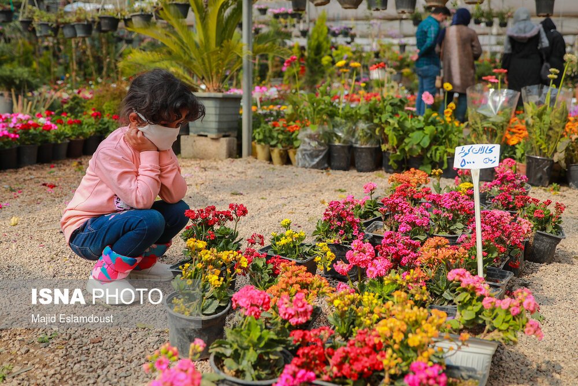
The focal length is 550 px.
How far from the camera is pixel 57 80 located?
13.6 m

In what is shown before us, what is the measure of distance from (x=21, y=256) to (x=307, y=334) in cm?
228

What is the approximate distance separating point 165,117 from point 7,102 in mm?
7864

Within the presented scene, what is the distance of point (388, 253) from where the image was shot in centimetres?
241

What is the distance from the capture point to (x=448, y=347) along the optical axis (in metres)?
1.86

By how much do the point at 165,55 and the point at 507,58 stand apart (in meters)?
4.29

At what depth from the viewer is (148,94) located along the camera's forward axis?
242 centimetres

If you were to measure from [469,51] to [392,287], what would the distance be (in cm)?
514

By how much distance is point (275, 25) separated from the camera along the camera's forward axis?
38.8ft

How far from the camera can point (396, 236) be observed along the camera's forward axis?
258 cm

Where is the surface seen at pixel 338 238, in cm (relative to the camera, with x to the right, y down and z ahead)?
(27, 25, 299)

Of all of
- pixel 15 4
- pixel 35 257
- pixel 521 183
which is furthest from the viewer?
pixel 15 4

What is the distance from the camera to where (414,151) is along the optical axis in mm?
5500

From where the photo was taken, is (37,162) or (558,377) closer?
(558,377)

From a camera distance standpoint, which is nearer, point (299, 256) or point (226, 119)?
point (299, 256)

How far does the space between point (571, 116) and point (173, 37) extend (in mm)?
4644

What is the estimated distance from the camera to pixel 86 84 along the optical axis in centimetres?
1198

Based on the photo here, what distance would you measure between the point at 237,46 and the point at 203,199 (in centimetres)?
241

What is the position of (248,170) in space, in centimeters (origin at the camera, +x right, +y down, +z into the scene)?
(-44, -25, 604)

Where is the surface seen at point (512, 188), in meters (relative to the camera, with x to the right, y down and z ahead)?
(1.46, -0.03, 3.58)

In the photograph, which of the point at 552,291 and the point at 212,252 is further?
the point at 552,291

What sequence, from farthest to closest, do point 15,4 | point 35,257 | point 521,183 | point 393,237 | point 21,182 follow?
point 15,4 → point 21,182 → point 521,183 → point 35,257 → point 393,237

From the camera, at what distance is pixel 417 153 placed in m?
5.48
